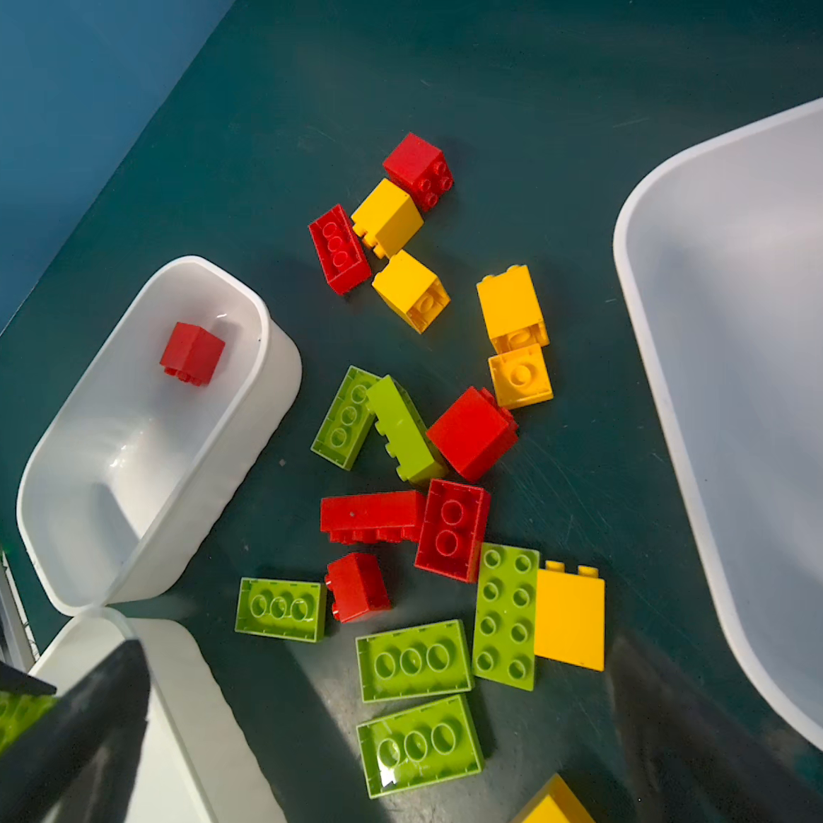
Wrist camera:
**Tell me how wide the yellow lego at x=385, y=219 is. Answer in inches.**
Roughly 1.7 inches.

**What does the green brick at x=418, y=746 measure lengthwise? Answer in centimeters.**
Roughly 6.3 centimeters.

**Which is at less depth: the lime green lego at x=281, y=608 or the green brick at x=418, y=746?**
The green brick.

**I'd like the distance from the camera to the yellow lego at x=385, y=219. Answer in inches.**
Roughly 13.7 inches.

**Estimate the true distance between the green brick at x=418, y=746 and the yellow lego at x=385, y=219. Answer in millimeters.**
Roughly 309 millimeters.

